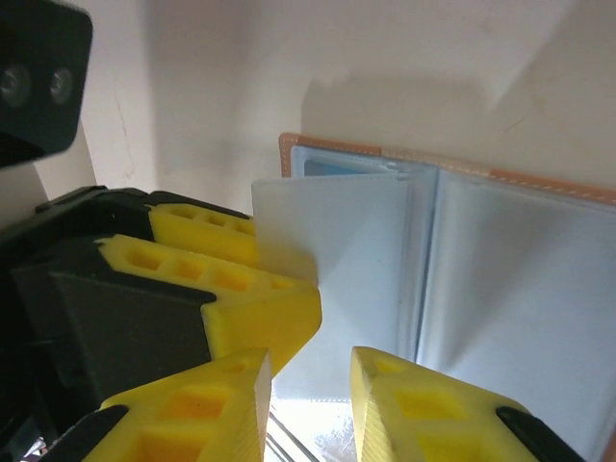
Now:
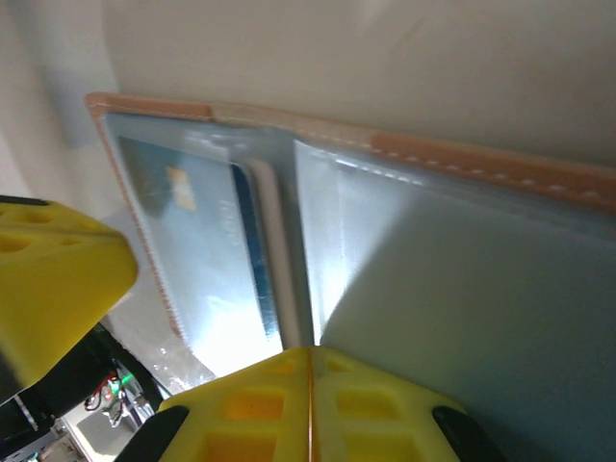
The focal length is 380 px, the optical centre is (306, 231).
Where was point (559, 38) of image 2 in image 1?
[591, 131]
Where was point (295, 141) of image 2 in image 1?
[440, 171]
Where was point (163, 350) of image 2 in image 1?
hidden
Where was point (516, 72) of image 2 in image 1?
[571, 143]
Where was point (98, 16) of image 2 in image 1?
[302, 90]
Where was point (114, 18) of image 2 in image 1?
[316, 92]
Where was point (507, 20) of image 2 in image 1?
[567, 121]
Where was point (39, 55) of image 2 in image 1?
[232, 106]
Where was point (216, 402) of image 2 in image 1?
on the gripper
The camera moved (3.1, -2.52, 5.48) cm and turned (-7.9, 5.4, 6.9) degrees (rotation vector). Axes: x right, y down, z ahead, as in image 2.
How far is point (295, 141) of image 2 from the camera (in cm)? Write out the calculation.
In image 1: (440, 171)
Lens distortion: small
With the camera's turn undone = (440, 171) rotated by (7.9, -5.4, -6.9) degrees = (394, 104)
Disparity in x = 394 − 295 = 99 px
Pixels from centre = 394 − 306 = 88 px
Depth = (focal length × move right − pixels from centre × move ahead) / disparity = (380 × 3.1 − 88 × 5.48) / 99 = (1178 − 482.24) / 99 = 695.76 / 99 = 7.0 cm
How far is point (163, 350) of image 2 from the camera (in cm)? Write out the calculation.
In image 1: hidden, so can't triangulate
Estimated depth ≈ 23.2 cm
